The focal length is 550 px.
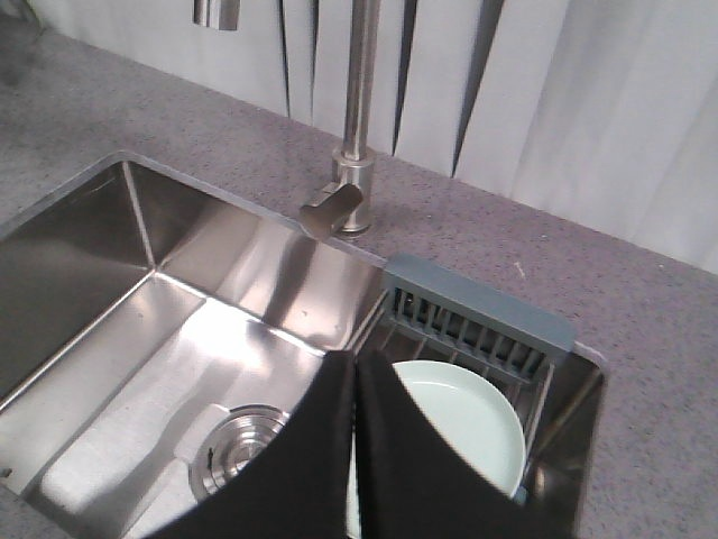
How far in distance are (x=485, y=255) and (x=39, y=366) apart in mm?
543

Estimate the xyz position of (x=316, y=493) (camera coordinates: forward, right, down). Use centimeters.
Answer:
(6.7, -0.5, 2.9)

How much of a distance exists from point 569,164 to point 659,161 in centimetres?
8.7

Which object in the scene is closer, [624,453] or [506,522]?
[506,522]

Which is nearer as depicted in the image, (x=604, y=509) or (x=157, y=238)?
(x=604, y=509)

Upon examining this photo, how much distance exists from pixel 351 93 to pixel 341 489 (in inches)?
18.49

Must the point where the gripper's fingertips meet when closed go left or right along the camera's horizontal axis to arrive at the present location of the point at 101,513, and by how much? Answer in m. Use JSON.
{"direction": "left", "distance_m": 0.270}

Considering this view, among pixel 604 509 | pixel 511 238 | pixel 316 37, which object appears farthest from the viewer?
pixel 316 37

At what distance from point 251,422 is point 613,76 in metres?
0.534

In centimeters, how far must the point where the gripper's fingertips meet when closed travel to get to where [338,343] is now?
58.3

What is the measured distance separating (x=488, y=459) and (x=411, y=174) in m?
0.351

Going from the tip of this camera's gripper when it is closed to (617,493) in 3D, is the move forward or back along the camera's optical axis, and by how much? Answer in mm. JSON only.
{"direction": "forward", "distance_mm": 301}

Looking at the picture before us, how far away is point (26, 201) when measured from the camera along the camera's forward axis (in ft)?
1.967

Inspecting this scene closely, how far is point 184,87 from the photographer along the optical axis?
787 millimetres

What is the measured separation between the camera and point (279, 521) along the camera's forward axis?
0.060m

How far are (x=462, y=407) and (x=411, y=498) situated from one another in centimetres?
45.9

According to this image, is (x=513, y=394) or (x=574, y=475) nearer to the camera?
(x=574, y=475)

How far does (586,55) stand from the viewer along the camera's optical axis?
0.538m

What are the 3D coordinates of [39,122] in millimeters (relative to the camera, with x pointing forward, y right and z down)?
(703, -400, -163)

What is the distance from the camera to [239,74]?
754 millimetres

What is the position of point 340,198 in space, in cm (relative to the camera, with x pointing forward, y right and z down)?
(50.5, -1.7, -5.0)

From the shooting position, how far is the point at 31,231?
0.601m

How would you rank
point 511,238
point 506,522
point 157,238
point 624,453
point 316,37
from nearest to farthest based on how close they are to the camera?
point 506,522
point 624,453
point 511,238
point 316,37
point 157,238

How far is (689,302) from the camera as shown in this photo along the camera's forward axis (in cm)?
56.7

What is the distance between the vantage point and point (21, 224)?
23.11 inches

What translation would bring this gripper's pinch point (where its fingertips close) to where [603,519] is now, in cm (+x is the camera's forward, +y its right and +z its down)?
(28.7, 17.6, 16.3)

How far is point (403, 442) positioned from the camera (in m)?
0.081
